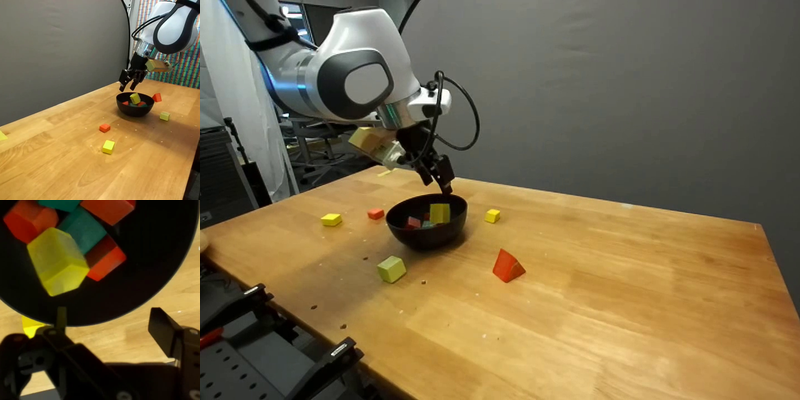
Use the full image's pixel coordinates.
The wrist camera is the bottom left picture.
the yellow cube at (58,262) depth estimate	0.142 m
the spot at (2,317) depth estimate	0.263 m
the bowl at (154,264) depth estimate	0.207 m
the spot at (155,264) depth estimate	0.205 m
